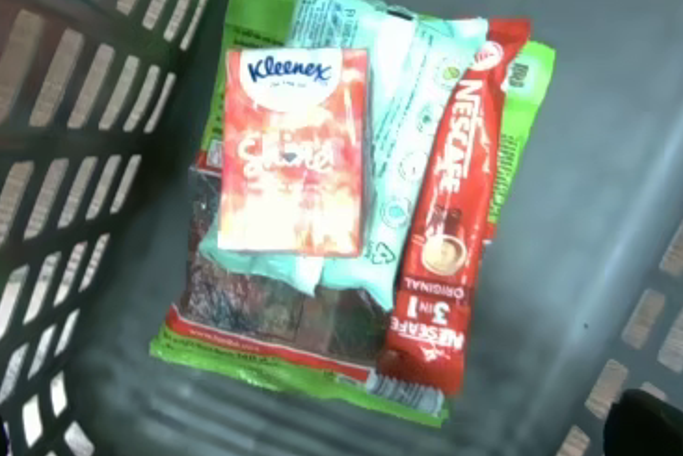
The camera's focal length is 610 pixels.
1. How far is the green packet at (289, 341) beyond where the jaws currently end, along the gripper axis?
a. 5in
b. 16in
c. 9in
a. 5in
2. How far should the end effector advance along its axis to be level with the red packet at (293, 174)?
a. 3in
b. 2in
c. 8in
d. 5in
d. 5in
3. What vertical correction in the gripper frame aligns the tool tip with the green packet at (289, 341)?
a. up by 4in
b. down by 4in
b. down by 4in
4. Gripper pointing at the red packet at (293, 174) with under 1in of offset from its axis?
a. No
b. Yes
b. Yes
